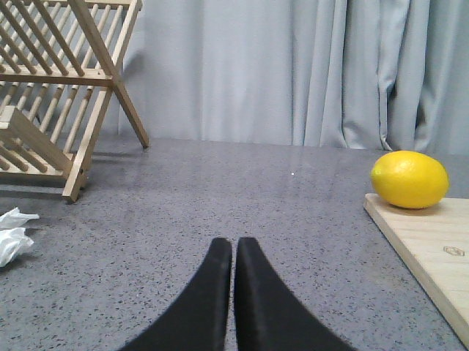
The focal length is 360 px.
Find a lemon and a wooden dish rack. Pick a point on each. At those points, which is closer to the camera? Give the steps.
Lemon: pixel (407, 178), depth ≈ 37.9 cm
Wooden dish rack: pixel (62, 47), depth ≈ 45.6 cm
Compare the depths: 37.9 < 45.6
Answer: lemon
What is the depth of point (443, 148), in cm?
78.2
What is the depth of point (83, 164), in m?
0.448
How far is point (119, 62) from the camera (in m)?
0.565
